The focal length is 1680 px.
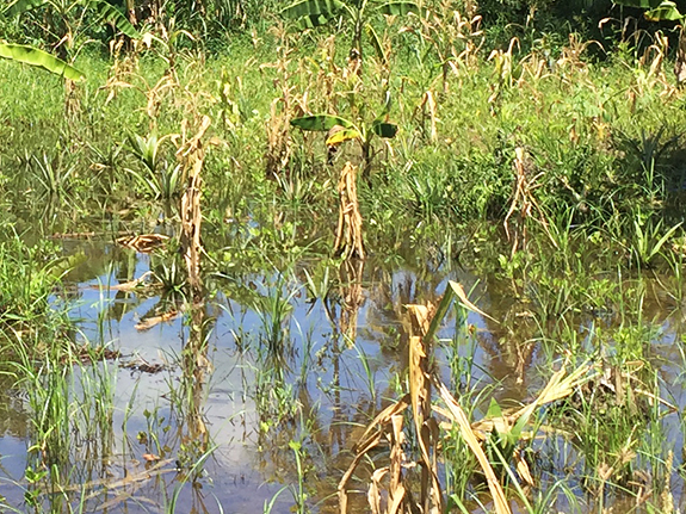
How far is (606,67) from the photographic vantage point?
13697mm

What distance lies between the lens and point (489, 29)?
15061mm

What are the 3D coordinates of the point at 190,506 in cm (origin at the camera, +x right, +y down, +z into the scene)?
(-47, 78, 520)

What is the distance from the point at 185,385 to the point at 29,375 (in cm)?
69

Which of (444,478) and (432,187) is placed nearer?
(444,478)

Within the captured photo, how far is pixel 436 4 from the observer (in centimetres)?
1583

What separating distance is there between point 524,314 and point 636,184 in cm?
182

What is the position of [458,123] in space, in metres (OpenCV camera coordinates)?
(0.71, -0.84, 10.78)

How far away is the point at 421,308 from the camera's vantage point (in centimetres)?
471

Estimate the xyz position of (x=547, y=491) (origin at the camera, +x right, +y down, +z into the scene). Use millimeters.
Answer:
(618, 721, 5245)

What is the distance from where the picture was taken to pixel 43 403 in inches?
221

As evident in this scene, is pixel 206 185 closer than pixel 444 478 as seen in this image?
No

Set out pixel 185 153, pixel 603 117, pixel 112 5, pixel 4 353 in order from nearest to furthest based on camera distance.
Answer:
pixel 4 353
pixel 185 153
pixel 603 117
pixel 112 5

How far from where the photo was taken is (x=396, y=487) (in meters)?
4.48

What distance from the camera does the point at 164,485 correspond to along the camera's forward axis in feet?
17.6

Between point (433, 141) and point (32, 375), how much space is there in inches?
188

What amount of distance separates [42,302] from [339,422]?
1708 mm

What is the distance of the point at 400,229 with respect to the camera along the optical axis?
894cm

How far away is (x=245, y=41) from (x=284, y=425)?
32.0ft

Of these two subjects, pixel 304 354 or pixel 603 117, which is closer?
pixel 304 354

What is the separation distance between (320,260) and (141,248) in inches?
35.0

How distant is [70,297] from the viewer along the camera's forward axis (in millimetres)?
7751

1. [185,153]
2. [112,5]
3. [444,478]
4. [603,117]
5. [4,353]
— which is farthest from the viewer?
[112,5]
